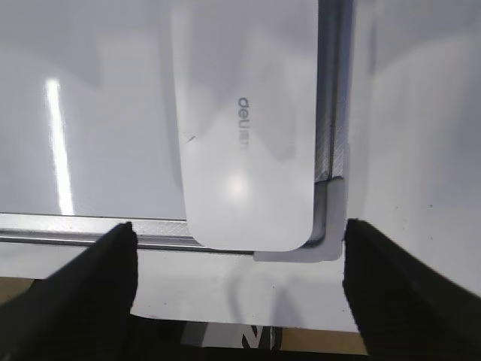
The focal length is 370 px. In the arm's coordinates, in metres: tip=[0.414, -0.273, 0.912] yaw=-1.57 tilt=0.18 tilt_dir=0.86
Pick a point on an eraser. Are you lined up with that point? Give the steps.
Eraser: at (243, 113)
Where the gripper would land: (252, 187)
Error right in the image ≈ -0.005 m
Error up in the image ≈ 0.034 m
Image right, in the arm's axes = (cos(yaw), sin(yaw)) = (cos(-1.57), sin(-1.57)) = (0.001, -1.000)
Image up, in the arm's axes = (-sin(yaw), cos(yaw)) = (1.000, 0.001)
Move = error right × image right + error up × image up = -0.005 × (0.001, -1.000) + 0.034 × (1.000, 0.001) = (0.034, 0.005) m
Target = tip + move = (0.414, -0.273) + (0.034, 0.005) = (0.448, -0.268) m
Distance to move = √(0.034² + 0.005²) = 0.034 m
Lined up (within 0.02 m)? 0.034 ≥ 0.02, so no
